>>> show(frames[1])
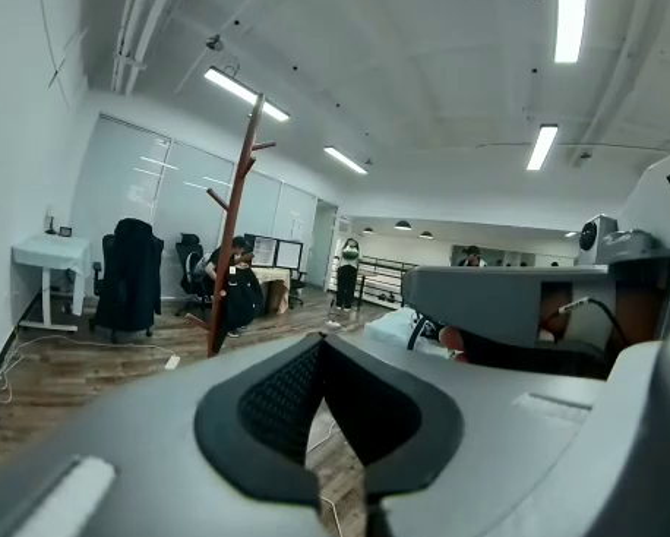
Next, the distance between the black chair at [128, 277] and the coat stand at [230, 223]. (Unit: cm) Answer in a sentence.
A string stretched from the black chair at [128, 277] to the coat stand at [230, 223] would measure 173 cm.
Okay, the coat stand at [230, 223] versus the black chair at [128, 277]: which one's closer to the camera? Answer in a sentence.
Looking at the coat stand at [230, 223] and the black chair at [128, 277], what sits nearer the lens is the coat stand.
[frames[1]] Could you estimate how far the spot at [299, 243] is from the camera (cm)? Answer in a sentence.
Along the camera's viewing axis, the spot at [299, 243] is 349 cm out.
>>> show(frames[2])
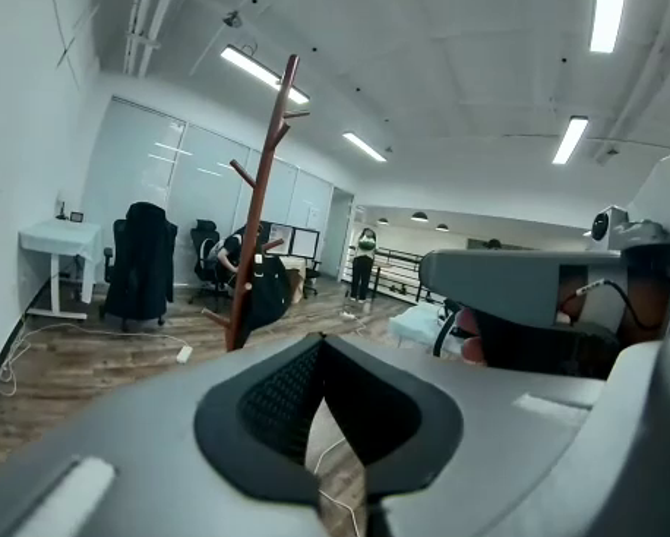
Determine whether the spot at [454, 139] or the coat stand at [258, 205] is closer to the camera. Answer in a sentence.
Out of the spot at [454, 139] and the coat stand at [258, 205], closest to the camera is the coat stand at [258, 205].
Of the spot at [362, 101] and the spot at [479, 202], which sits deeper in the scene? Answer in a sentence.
Of the two, the spot at [362, 101] and the spot at [479, 202], the farther is the spot at [479, 202].
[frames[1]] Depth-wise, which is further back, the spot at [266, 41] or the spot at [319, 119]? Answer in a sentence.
Seen from the camera, of the spot at [266, 41] and the spot at [319, 119] the further one is the spot at [319, 119].
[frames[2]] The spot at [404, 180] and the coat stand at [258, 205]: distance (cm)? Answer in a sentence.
The spot at [404, 180] and the coat stand at [258, 205] sit about 502 cm from each other.
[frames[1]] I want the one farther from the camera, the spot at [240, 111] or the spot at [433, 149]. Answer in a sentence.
Between the spot at [240, 111] and the spot at [433, 149], the one lying at greater depth is the spot at [433, 149].
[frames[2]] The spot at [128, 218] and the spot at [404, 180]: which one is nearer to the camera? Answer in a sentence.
Looking at the spot at [128, 218] and the spot at [404, 180], the camera sits closer to the spot at [128, 218].
